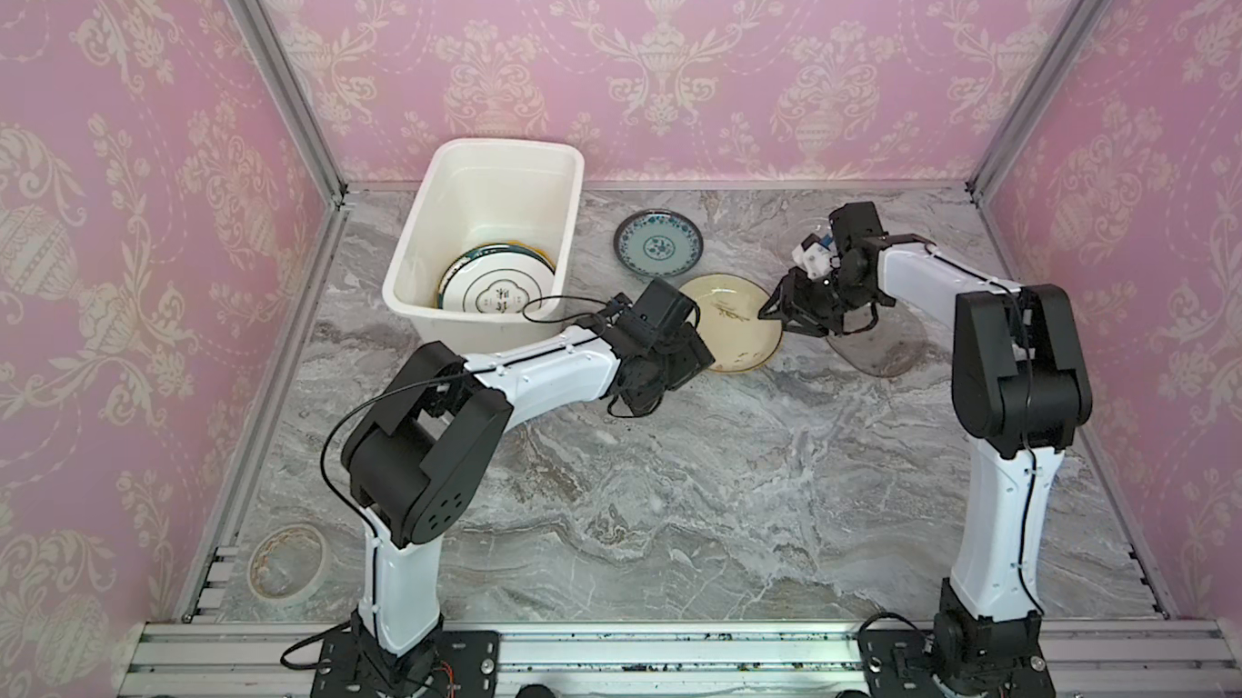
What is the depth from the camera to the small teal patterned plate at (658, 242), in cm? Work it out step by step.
True size ≈ 15.1 cm
Opposite edges: (614, 242), (703, 242)
Size in pixels = 703 − 614 = 89 px
Focal length ≈ 680 px
Distance = focal length × true size / size in pixels = 680 × 15.1 / 89 = 115.4 cm
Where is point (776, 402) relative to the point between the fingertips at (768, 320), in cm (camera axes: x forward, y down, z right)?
-5.2, 11.2, 0.1
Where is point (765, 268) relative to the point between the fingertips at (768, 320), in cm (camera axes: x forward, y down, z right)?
10.0, -7.6, 1.5
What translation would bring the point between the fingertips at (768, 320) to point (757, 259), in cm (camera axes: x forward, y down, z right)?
10.8, -9.1, 0.5
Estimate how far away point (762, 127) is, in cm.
117.4
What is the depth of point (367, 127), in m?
1.175
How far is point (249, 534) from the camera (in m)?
0.856
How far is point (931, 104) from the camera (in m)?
1.133
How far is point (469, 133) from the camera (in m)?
1.177
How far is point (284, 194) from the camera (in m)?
1.119
